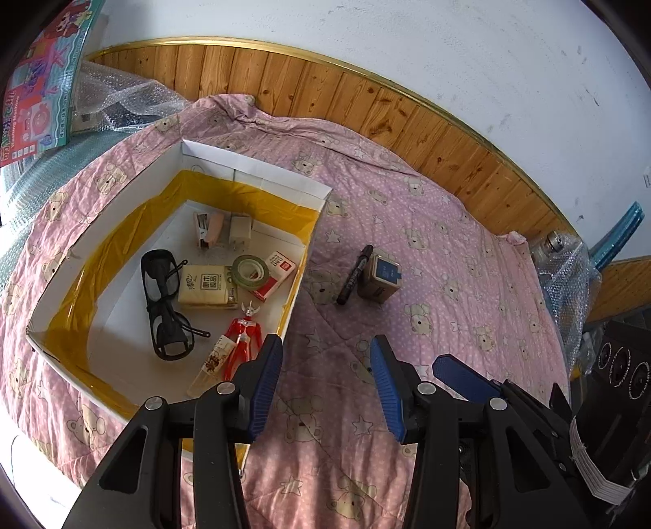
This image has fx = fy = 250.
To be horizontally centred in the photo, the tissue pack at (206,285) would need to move right.
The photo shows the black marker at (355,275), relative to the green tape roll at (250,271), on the right.
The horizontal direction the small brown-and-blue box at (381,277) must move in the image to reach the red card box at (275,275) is left.
